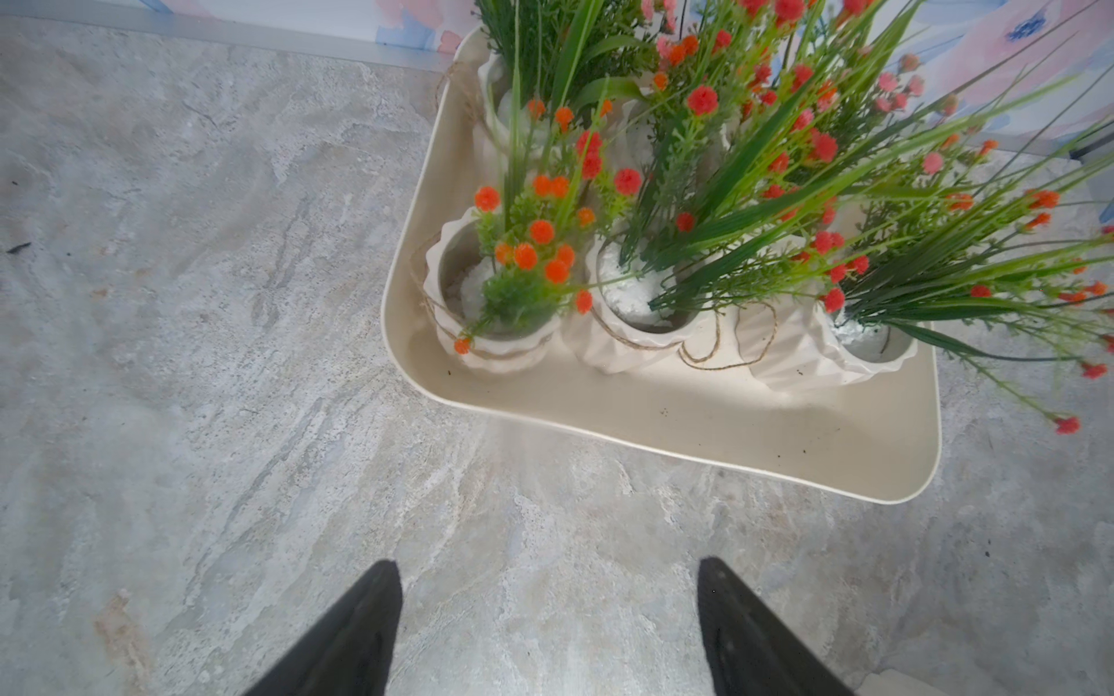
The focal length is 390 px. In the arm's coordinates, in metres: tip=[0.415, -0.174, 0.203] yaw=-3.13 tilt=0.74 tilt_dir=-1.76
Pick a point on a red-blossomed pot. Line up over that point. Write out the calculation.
Red-blossomed pot: at (501, 354)
Spot straight below the gripper: (503, 499)
Error right in the picture ≈ -0.008 m
Error up in the picture ≈ 0.078 m
Picture right, in the arm's axes = (cos(yaw), sin(yaw)) = (cos(-3.13), sin(-3.13)) = (-1.000, -0.012)
Picture up, in the arm's axes = (-sin(yaw), cos(yaw)) = (0.012, -1.000)
Move = error right × picture right + error up × picture up = -0.008 × (-1.000, -0.012) + 0.078 × (0.012, -1.000) = (0.009, -0.078) m
Target = tip + move = (0.415, -0.174) + (0.009, -0.078) = (0.424, -0.252) m
Length of the move = √(0.009² + (-0.078)²) = 0.079 m
Lined up before the move (within 0.02 m)? 0.079 ≥ 0.02, so no
